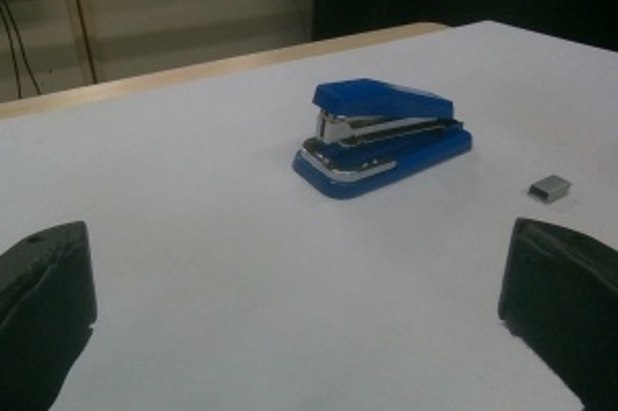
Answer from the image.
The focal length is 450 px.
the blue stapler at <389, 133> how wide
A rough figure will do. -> About 0.07 meters across.
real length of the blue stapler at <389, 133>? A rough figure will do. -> About 0.11 meters.
